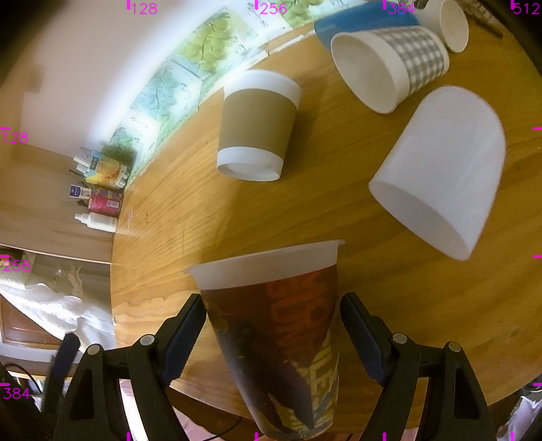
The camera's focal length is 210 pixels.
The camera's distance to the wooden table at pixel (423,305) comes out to 9.5 cm.
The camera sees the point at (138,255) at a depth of 32.1 cm.
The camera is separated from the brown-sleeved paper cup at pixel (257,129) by 14.0 cm.
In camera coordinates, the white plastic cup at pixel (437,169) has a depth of 6.4 cm.
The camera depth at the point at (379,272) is 11.7 cm.
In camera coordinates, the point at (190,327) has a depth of 8.3 cm.
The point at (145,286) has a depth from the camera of 28.4 cm.
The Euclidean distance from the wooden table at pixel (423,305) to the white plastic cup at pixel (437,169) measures 8.3 cm.
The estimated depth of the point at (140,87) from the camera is 31.2 cm.
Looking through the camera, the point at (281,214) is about 16.9 cm away.
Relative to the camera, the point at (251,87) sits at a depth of 13.7 cm.
